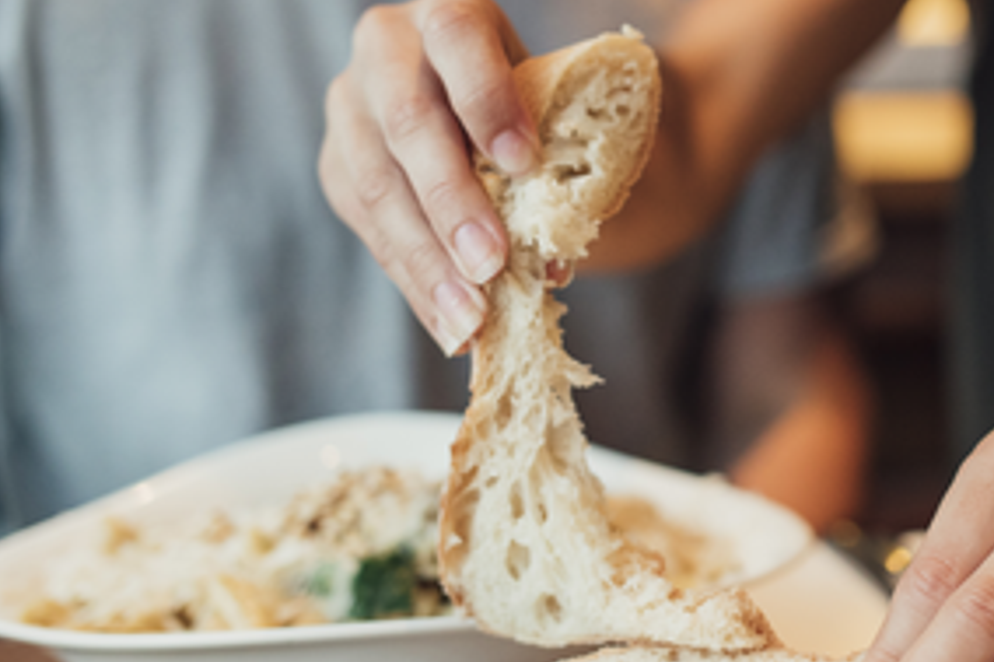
Which is closer to the camera if you compare the torn piece of bread located at (530, 404) and the gray t-shirt located at (190, 57)? Reply in plain English. the torn piece of bread
Estimate how far from the lens the bowl of food located at (320, 590) is. Reply in plain English. I'd estimate 561 millimetres.
If you measured the torn piece of bread located at (530, 404) with a tape, what would you get along its longest side? Reply in plain English. Approximately 153 millimetres.
